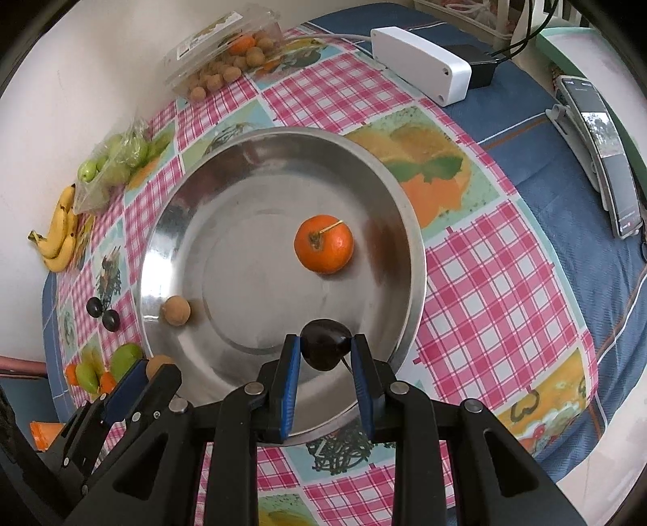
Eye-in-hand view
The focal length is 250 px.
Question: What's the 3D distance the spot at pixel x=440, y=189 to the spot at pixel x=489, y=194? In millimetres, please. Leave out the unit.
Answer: 40

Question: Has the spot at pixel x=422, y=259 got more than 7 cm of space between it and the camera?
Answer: yes

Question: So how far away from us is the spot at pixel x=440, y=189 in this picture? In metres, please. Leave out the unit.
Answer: 0.161

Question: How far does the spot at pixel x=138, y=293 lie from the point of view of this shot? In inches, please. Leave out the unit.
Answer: 7.2

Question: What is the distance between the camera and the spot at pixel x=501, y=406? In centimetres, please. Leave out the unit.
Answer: 12.0

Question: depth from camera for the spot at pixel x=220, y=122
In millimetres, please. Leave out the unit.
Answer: 236

